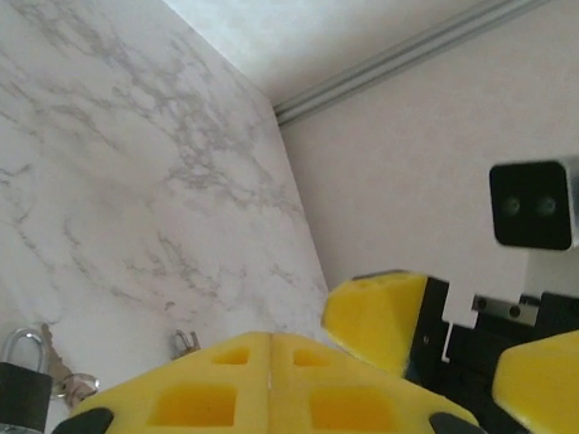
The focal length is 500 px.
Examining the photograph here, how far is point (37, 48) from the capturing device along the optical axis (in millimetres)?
350

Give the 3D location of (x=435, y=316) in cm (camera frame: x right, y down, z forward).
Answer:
(7.5, 5.1, 25.9)

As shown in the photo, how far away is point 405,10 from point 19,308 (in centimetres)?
69.4

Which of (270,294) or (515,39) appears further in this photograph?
(515,39)

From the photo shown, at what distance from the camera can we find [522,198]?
232 millimetres

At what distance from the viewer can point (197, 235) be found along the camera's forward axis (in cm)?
46.7

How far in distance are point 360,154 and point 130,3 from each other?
18.16 inches

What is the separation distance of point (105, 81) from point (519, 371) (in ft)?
1.28

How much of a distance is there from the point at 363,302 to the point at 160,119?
1.075 ft

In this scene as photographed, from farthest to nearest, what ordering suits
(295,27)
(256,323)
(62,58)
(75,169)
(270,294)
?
1. (295,27)
2. (270,294)
3. (256,323)
4. (62,58)
5. (75,169)

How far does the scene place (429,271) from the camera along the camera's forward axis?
0.77m

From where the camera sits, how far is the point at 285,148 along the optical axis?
0.91m

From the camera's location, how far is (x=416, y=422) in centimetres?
6.3

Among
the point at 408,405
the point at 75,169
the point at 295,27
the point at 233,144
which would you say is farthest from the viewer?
the point at 295,27

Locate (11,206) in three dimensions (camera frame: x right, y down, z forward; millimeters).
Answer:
(-162, -6, 280)

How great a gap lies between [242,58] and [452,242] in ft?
1.41

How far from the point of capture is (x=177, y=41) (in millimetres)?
596

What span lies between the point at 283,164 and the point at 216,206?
295 mm

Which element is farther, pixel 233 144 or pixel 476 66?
pixel 476 66

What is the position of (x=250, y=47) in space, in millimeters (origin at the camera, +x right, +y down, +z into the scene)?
(-59, -255, 735)

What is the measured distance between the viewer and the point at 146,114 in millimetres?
462

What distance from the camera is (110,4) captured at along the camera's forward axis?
475 millimetres
